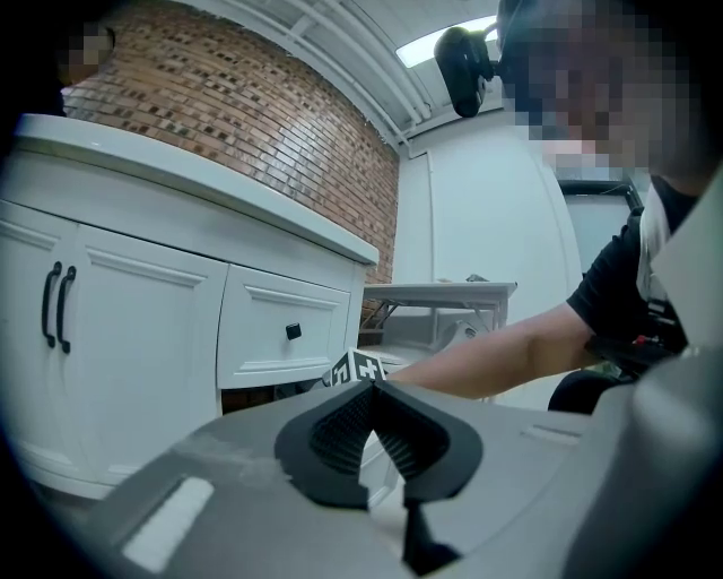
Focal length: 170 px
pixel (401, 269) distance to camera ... 136.7 cm.
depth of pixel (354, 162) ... 110.3 cm.
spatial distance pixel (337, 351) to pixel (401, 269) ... 106.6 cm.
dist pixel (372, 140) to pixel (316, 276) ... 162.1 cm.
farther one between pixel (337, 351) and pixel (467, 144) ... Pixel (467, 144).
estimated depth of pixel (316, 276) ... 38.7 cm.
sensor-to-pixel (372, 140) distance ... 127.2 cm.
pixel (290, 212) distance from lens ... 29.7 cm.
